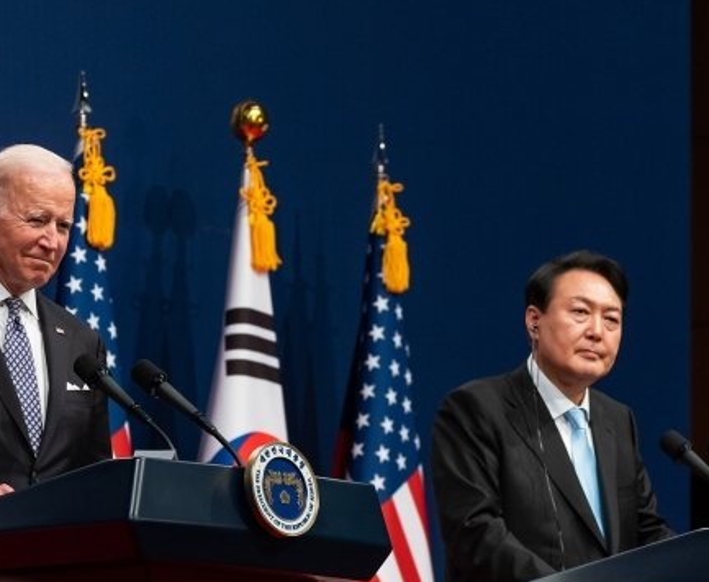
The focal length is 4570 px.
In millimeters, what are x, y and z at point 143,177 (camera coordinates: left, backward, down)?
(545, -11809, -292)

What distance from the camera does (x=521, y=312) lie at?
13.3 m

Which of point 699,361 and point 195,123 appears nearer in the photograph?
point 195,123

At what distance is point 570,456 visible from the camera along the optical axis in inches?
381

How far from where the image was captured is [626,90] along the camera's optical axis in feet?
45.6

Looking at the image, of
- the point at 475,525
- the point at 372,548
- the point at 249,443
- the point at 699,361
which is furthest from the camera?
the point at 699,361

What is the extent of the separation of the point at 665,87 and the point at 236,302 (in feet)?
9.74

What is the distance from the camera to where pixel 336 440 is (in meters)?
12.3

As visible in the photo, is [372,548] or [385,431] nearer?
[372,548]

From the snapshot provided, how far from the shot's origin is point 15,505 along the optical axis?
6982 millimetres

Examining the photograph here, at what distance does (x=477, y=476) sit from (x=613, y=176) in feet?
14.5

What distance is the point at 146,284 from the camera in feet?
38.7

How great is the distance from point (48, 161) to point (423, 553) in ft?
10.9

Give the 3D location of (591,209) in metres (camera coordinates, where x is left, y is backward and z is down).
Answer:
(-0.71, -13.63, -0.24)

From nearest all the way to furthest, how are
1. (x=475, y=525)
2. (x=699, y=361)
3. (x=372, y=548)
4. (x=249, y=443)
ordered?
(x=372, y=548) < (x=475, y=525) < (x=249, y=443) < (x=699, y=361)

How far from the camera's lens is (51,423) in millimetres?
8386

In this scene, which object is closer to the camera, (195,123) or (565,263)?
(565,263)

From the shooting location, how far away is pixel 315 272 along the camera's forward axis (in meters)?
12.5

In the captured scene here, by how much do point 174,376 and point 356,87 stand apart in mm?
1317

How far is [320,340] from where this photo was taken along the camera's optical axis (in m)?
12.5

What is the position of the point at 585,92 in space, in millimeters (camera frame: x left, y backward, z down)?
(-692, -13725, -594)

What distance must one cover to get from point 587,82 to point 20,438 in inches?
222

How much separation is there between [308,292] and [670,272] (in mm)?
1815
